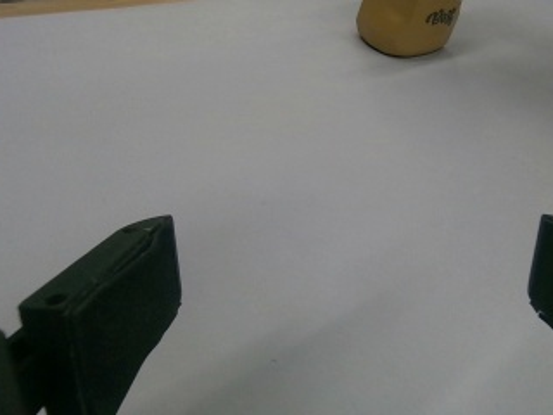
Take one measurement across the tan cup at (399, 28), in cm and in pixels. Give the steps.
Real span ≈ 7.7 cm
Opposite edges: (358, 28), (451, 28)
Span in the image = 451 - 358 = 93 px
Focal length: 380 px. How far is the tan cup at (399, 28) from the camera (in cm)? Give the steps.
Distance from the camera = focal length × real span / span in the image = 380 × 7.7 / 93 = 31.5 cm
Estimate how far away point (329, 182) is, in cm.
19.7
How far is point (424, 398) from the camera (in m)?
0.13
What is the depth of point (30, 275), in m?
0.14
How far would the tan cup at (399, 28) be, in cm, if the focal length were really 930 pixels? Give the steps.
Distance from the camera = focal length × real span / span in the image = 930 × 7.7 / 93 = 77.0 cm
